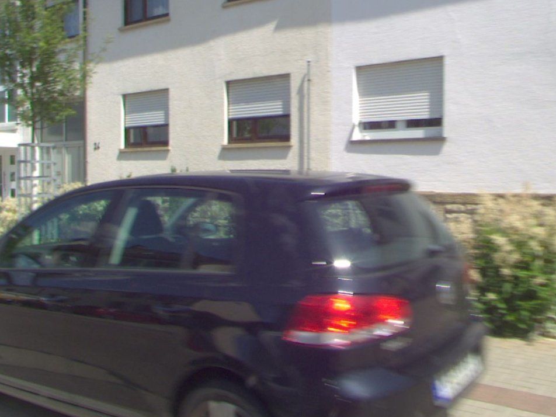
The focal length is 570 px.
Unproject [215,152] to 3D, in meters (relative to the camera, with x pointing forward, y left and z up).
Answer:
(12.69, 1.34, 1.19)

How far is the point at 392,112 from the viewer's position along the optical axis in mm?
9982

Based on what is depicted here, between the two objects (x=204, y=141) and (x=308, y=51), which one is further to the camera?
(x=204, y=141)

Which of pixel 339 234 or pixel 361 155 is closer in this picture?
pixel 339 234

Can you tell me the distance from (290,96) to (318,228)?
9.28 metres

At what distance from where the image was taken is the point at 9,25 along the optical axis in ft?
22.3

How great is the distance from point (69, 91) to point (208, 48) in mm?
5845

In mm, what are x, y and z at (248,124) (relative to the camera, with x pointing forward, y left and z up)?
(12794, 639, 1793)

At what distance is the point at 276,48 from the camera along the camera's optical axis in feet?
37.6

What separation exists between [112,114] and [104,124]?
0.39 meters

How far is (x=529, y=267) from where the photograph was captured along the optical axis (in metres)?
5.15

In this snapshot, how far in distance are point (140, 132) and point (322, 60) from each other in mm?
6282

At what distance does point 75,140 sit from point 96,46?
2.72 meters

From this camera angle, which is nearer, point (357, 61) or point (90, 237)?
point (90, 237)

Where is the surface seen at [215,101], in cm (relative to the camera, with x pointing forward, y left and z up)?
(1261, 134, 225)

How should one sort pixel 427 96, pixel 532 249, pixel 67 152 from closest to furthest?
1. pixel 532 249
2. pixel 427 96
3. pixel 67 152

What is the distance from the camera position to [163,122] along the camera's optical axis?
1390 centimetres

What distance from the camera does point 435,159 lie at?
370 inches

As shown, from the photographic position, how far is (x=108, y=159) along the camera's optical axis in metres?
15.1

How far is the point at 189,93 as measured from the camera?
13.1 meters

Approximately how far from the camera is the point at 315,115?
1092 cm

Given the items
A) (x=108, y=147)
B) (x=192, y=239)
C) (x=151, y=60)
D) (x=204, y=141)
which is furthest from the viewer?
(x=108, y=147)

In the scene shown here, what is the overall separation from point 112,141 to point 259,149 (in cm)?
496
